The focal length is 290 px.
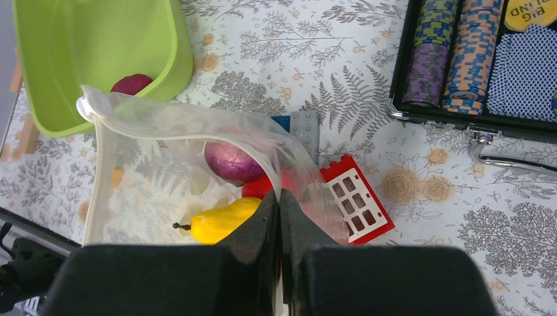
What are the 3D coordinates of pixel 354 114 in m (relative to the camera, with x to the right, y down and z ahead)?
(0.096, -0.061, 0.373)

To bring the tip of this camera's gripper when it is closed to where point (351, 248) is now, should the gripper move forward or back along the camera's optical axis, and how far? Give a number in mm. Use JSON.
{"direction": "back", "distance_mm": 115}

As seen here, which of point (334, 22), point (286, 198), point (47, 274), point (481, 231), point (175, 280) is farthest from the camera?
point (47, 274)

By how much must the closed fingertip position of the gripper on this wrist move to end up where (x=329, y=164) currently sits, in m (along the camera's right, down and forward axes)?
(0.064, -0.014, 0.226)

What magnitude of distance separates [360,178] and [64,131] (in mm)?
421

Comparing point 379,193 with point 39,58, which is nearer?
point 379,193

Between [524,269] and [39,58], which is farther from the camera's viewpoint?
[39,58]

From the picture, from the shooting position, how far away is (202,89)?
1.454 feet

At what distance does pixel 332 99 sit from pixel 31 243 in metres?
0.583

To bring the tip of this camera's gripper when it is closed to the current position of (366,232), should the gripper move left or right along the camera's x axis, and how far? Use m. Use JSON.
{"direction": "right", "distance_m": 0.098}

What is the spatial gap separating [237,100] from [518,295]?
0.416 metres

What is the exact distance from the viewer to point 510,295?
305 mm

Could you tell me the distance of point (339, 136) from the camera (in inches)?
14.78

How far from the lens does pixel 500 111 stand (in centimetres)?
30.3

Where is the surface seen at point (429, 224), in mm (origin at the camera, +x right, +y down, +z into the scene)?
(176, 75, 334)

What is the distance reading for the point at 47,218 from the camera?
1.675 ft

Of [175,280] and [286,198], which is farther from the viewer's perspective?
[286,198]

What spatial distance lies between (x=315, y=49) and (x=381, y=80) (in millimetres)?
101

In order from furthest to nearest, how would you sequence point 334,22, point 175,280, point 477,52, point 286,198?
point 334,22, point 477,52, point 286,198, point 175,280

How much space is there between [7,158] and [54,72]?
22.0cm

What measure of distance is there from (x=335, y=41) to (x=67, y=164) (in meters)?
0.506

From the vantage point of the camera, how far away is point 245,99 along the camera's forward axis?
42.0 cm

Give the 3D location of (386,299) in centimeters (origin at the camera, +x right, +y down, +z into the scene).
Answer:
(1.1, 1.5, 3.0)

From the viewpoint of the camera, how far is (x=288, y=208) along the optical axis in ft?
0.372

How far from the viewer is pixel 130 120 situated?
0.159 m

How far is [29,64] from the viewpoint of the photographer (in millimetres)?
458

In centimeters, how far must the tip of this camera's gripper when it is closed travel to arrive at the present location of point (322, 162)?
23.6
